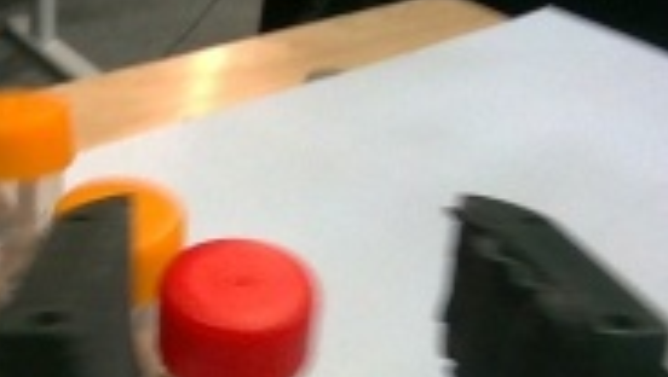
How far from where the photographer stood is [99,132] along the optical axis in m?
0.42

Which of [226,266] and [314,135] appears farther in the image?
[314,135]

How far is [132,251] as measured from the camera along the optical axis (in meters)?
0.09

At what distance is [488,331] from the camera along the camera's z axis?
0.298 ft

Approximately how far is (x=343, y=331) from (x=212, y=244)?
0.691 ft

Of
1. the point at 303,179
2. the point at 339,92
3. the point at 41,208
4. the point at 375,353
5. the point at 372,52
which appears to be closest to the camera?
the point at 41,208

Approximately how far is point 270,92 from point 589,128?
19.6 centimetres

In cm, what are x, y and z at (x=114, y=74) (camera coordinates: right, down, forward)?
(-13.8, -7.2, 48.4)

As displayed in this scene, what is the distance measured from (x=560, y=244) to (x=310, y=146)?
0.33 metres

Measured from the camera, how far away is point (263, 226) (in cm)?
34.7

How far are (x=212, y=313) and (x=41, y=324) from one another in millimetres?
30

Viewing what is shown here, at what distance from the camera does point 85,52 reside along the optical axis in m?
1.88

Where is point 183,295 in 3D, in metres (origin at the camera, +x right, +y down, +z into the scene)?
(-0.018, 0.013, 0.091)

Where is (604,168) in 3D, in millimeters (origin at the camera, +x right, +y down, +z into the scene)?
(148, -10, 465)

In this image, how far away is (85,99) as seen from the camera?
17.71 inches

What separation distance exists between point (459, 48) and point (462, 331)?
500 millimetres

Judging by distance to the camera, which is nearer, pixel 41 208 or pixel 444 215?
pixel 41 208

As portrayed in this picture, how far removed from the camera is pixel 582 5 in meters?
1.24

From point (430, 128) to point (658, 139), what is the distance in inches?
5.98

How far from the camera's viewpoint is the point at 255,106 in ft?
1.45

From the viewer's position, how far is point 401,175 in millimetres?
410

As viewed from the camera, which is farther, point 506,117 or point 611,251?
point 506,117

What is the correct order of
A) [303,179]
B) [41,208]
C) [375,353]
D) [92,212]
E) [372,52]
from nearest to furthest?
[92,212]
[41,208]
[375,353]
[303,179]
[372,52]
